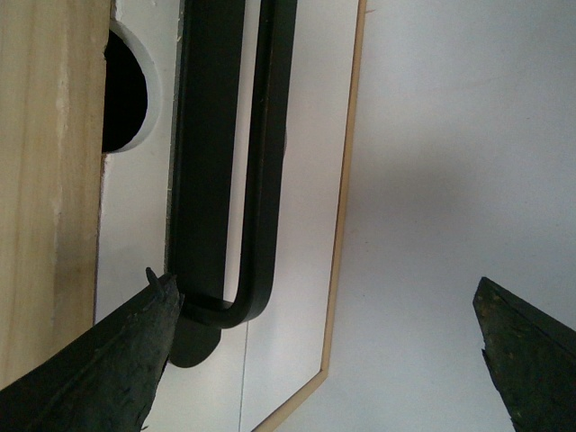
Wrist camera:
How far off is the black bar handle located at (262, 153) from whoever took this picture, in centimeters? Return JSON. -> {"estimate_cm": 12.2}
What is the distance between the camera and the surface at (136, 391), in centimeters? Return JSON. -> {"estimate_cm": 7.9}
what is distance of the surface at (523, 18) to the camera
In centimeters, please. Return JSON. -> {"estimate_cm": 22.4}
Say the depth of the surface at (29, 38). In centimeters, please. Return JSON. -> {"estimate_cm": 9.3}
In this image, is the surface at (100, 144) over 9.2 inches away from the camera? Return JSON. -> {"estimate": false}
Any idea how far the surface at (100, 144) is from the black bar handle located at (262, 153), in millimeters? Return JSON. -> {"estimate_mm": 50}
